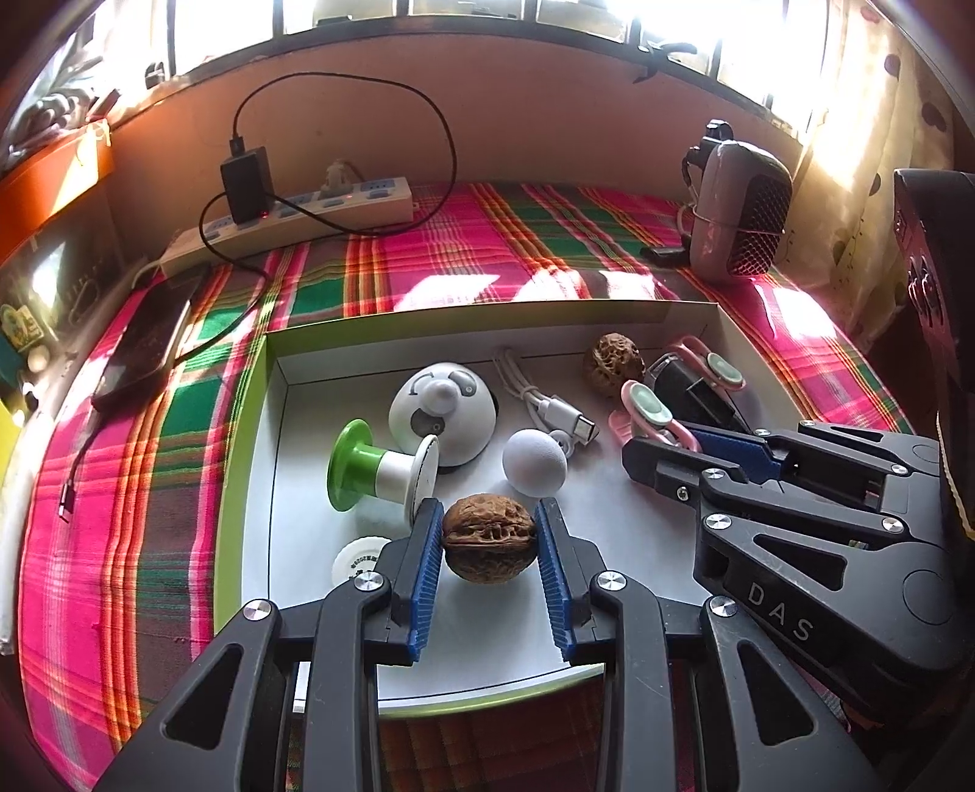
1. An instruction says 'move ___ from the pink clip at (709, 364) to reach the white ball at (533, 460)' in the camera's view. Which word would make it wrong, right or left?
right
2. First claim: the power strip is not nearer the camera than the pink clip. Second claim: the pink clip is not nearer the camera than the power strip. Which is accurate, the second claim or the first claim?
the first claim
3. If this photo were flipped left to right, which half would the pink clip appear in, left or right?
left
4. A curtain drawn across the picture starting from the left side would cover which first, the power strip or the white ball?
the power strip
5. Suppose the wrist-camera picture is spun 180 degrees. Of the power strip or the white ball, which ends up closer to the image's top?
the white ball
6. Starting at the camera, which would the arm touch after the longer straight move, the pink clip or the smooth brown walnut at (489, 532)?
the pink clip
